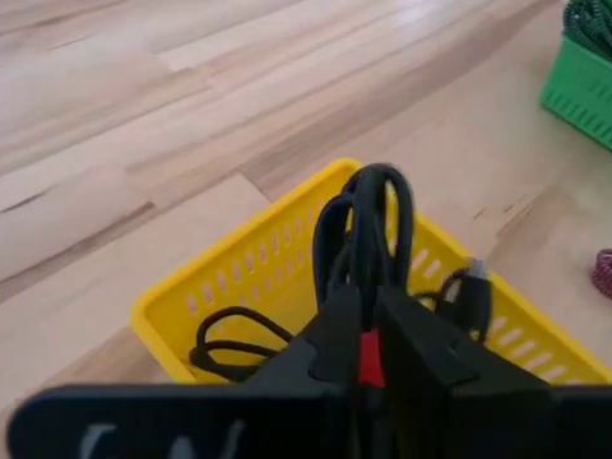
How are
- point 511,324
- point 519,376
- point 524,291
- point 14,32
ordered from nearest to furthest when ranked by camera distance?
point 519,376 → point 511,324 → point 524,291 → point 14,32

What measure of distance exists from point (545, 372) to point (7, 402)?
21.8 cm

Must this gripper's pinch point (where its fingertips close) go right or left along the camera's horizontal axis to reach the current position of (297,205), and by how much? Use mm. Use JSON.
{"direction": "left", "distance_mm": 21}

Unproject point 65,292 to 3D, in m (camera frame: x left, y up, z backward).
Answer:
(0.111, -0.029, -0.198)

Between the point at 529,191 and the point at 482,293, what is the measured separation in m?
0.162

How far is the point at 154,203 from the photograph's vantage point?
0.755ft

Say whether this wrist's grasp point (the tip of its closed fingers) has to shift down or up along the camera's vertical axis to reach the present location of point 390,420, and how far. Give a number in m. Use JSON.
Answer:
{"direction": "down", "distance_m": 0.023}

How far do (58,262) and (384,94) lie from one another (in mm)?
233

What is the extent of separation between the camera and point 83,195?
0.746 ft

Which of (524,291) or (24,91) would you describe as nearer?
(524,291)

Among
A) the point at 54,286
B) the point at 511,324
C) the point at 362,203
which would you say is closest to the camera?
the point at 362,203

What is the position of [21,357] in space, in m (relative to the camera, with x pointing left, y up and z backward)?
(0.120, -0.054, -0.181)

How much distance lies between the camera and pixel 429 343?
0.070 meters

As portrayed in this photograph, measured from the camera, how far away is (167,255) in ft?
0.703

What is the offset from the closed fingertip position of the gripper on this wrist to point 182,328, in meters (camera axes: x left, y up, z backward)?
(0.063, -0.017, -0.049)

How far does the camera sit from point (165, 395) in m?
0.035

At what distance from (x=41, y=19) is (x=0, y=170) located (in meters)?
0.136

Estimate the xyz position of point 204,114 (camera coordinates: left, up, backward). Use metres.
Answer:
(0.065, 0.074, -0.270)

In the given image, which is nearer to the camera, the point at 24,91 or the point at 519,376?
the point at 519,376

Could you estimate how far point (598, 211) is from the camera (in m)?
0.267

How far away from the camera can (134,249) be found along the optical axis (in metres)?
0.214

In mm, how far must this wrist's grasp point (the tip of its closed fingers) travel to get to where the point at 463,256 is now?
73

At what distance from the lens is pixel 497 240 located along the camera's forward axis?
0.244 m

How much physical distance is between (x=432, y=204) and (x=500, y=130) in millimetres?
100

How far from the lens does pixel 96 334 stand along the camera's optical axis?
0.190 metres

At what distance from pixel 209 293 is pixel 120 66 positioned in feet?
0.663

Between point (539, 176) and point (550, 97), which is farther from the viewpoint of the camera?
point (550, 97)
